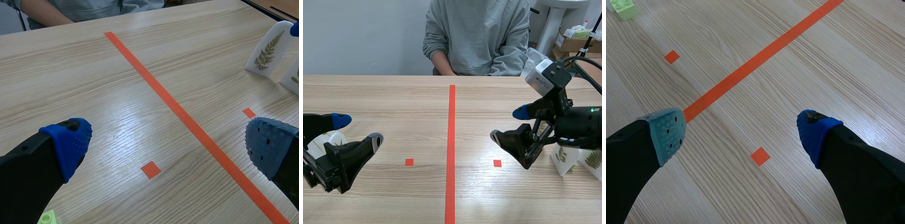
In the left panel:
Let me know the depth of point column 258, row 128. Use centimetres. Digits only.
9.8
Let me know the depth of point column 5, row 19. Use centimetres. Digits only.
84.4
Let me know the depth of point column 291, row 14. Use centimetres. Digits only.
70.2
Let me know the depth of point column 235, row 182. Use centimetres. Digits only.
27.8
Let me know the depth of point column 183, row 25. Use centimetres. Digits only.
54.7
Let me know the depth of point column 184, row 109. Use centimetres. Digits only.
35.4
